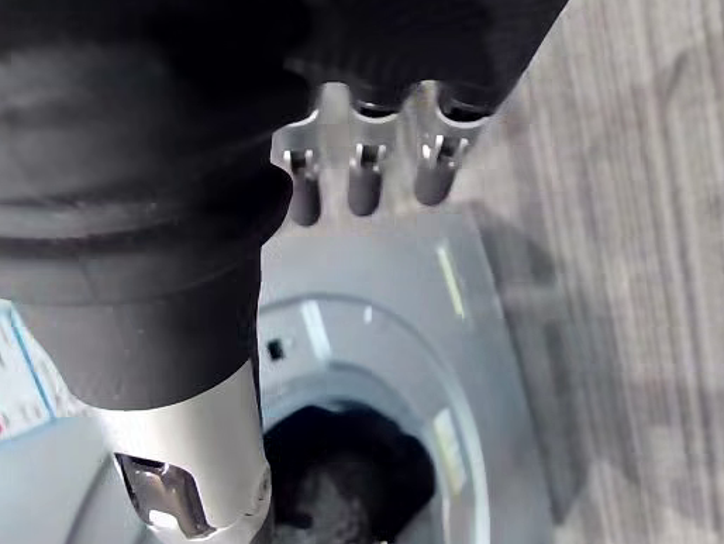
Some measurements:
What depth does the camera see pixel (655, 0) at? Roughly is fine. about 486 millimetres
I want to know how far pixel (373, 292) is from the camera. Roughly is fine. about 436 millimetres
distance camera pixel (710, 336)
Roughly is fine. about 527 millimetres
Pixel (619, 119) and pixel (557, 450): which is further from the camera? pixel (557, 450)
